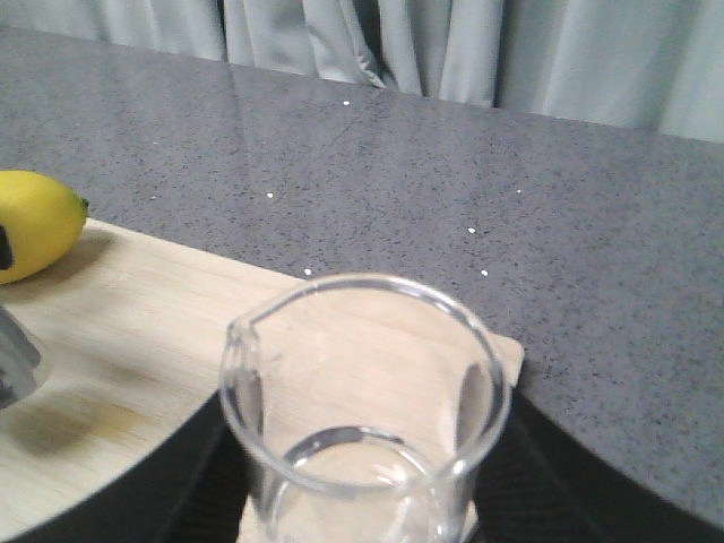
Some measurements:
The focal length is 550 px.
What distance separates point x=136, y=217 from point x=376, y=122, in centimetres? Number only.
Answer: 24.4
Checking: how far is point x=136, y=217 from my camera right now, in centimetres? Number only.
Answer: 42.3
Give me the depth of point x=526, y=471. Give it in centimetres. Number only.
Answer: 8.1
Depth of point x=491, y=310 from the viewer, in centimetres? Number only.
Answer: 34.5
Quick one: point x=148, y=379 or point x=312, y=51, which is farther out from the camera?
Answer: point x=312, y=51
point x=498, y=402 vs point x=376, y=122, which is further away
Answer: point x=376, y=122
